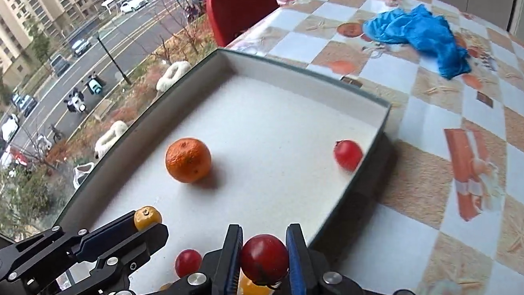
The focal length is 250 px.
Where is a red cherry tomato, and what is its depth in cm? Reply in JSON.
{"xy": [347, 154], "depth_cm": 17.7}
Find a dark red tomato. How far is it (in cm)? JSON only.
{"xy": [264, 258], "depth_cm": 10.2}
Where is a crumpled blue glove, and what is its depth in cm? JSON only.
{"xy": [420, 32], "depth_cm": 23.1}
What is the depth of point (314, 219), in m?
0.174
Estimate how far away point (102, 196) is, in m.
0.229
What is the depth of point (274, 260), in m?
0.103
